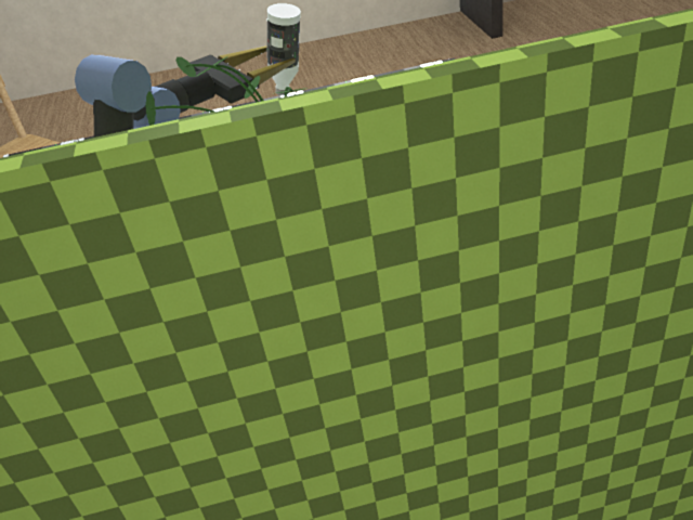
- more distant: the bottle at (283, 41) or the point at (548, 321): the bottle at (283, 41)
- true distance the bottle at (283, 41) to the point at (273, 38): 20 mm
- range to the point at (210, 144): 430 mm
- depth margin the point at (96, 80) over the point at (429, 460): 381 mm
